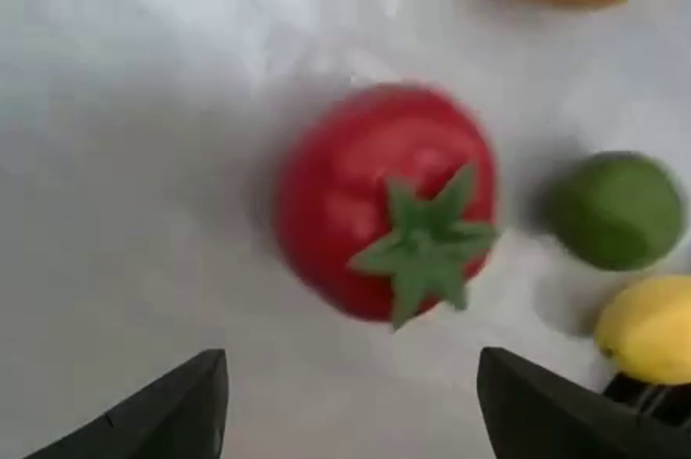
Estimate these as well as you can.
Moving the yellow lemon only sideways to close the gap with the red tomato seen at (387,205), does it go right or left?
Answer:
left
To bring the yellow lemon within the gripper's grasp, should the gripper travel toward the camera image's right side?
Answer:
yes
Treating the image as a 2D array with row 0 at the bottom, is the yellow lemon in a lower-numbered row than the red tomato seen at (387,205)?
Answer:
yes
